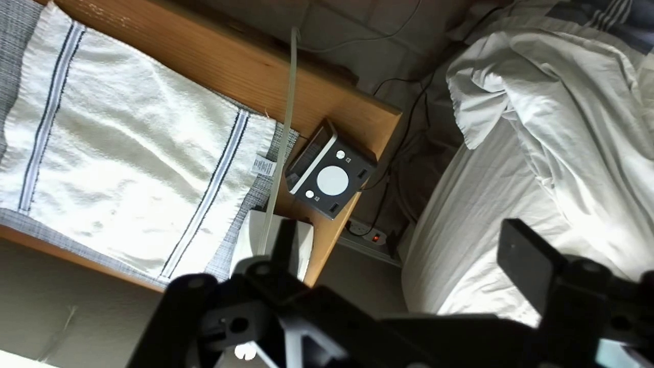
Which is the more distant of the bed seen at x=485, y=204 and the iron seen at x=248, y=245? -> I think the bed.
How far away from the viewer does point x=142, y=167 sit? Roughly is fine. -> I'd estimate 53 cm.
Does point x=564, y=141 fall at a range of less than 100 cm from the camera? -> yes
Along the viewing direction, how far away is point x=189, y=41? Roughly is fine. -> Its depth is about 48 cm.
